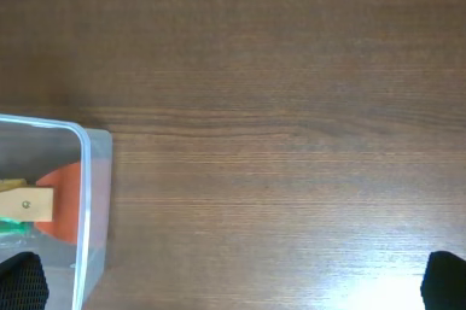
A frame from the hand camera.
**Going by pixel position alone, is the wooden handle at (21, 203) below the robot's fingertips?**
No

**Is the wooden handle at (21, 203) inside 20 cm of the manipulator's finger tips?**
No

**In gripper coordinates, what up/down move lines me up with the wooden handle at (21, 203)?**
15.6 cm down

